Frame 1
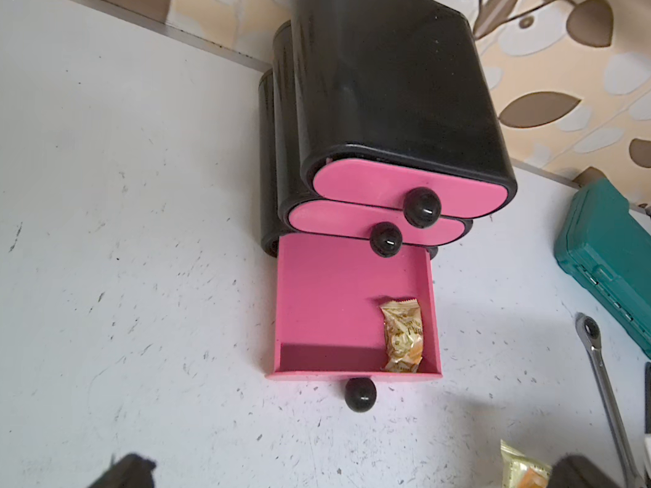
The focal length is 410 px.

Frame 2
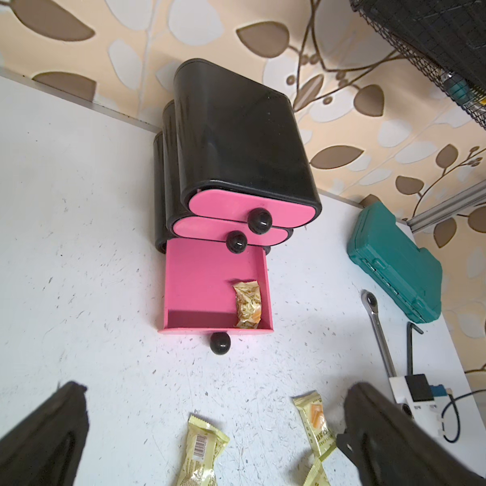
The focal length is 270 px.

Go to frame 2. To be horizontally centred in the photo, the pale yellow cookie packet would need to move left.
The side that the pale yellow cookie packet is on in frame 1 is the right.
